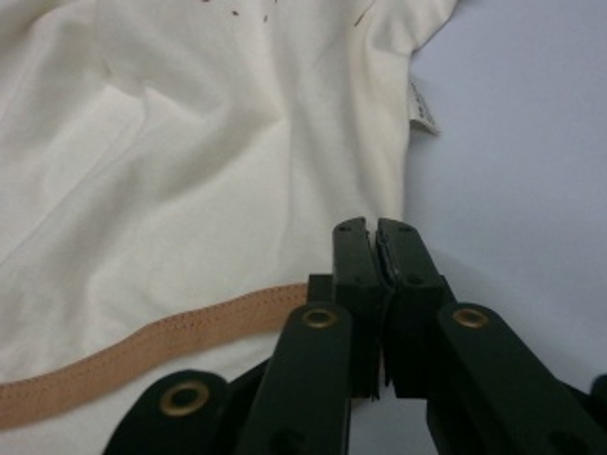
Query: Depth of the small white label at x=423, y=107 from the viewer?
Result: approx. 144 mm
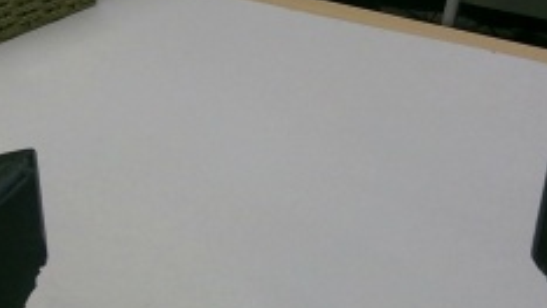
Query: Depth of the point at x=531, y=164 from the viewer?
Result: approx. 326 mm
